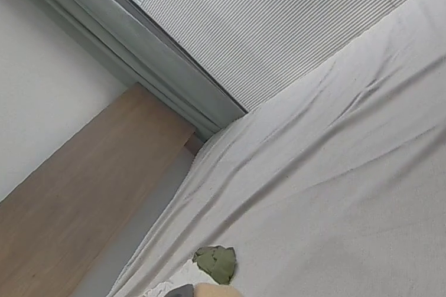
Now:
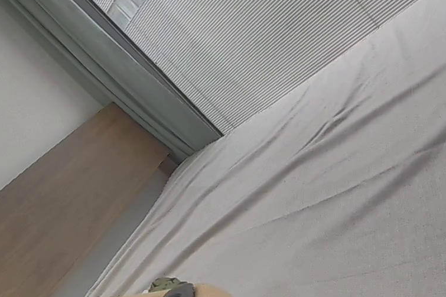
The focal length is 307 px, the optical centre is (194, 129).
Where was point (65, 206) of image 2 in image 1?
[97, 185]
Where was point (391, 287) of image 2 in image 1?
[442, 231]
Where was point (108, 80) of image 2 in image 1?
[133, 60]
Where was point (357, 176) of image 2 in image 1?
[398, 139]
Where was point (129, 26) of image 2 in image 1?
[151, 6]
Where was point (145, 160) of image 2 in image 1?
[171, 139]
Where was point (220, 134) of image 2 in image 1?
[244, 111]
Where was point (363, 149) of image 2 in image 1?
[401, 114]
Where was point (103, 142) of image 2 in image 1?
[129, 122]
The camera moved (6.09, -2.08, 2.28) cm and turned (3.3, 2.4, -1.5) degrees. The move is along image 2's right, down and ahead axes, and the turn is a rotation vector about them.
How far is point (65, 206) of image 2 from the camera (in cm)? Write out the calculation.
Match in image 1: (97, 185)
Lens distortion: too large to triangulate
Depth ~ 111.5 cm
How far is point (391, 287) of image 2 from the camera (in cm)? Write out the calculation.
Match in image 1: (442, 231)
Lens distortion: too large to triangulate
Depth ~ 24.2 cm
